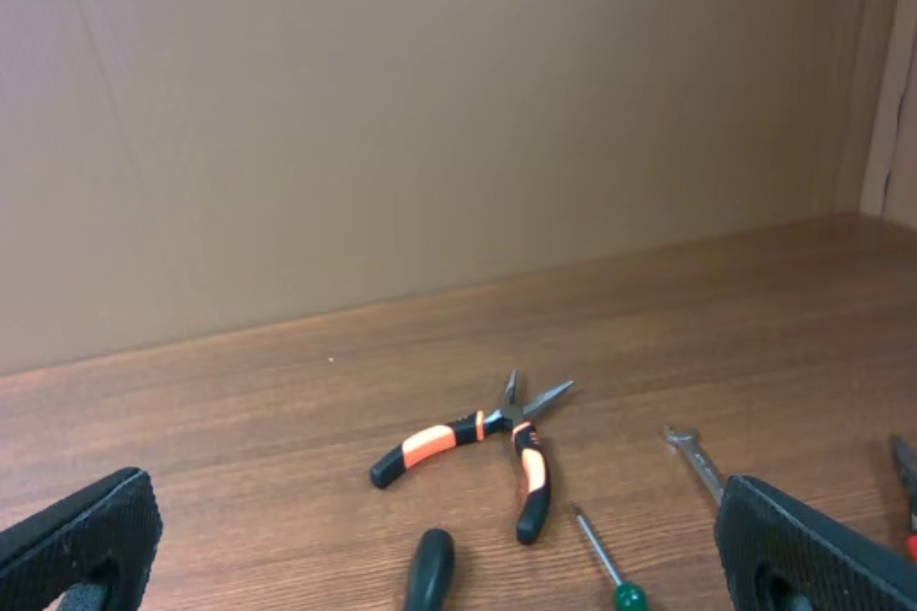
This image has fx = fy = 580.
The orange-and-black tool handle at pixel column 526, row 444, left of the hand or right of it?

It's right for the orange-and-black tool handle at pixel column 526, row 444.

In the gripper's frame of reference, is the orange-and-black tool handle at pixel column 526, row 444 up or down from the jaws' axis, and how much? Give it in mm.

The up/down offset of the orange-and-black tool handle at pixel column 526, row 444 from the tool axis, in the gripper's own frame, is 173 millimeters down.

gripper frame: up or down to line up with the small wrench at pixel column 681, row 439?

In gripper coordinates, pointing straight at the small wrench at pixel column 681, row 439 requires the gripper to move down.

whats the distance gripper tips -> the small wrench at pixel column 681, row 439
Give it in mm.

roughly 322 millimeters

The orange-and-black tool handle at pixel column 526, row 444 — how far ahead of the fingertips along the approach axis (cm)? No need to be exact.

22 centimeters from the fingertips.

